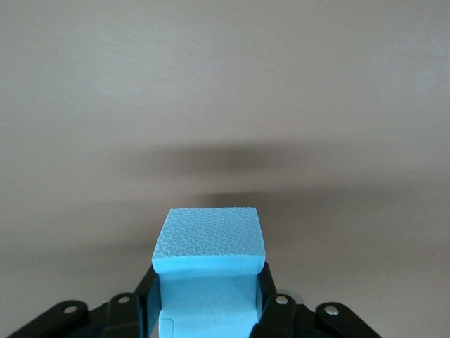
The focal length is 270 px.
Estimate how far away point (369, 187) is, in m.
0.30
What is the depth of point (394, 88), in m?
0.28
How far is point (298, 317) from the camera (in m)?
0.11
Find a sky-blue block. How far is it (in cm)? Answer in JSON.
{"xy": [208, 260], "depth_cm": 13.6}
